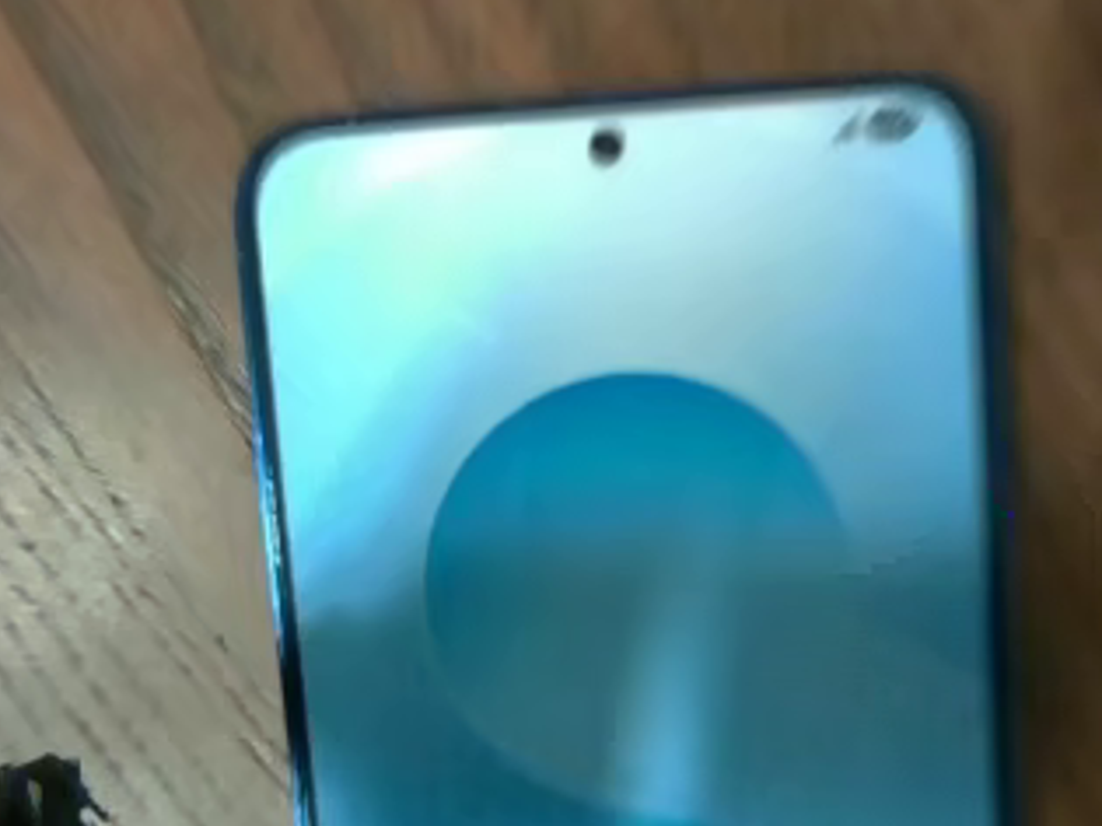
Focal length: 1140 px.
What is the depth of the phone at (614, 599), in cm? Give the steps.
Real size ~ 7.9 cm
Opposite edges: (277, 608), (1000, 589)
Size in pixels = sqrt((1000 - 277)**2 + (608 - 589)**2) = 723 px
Depth = focal length * real size / size in pixels = 1140 * 7.9 / 723 = 12.5 cm
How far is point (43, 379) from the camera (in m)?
0.12
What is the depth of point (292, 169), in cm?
11.8
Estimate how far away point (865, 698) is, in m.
0.12
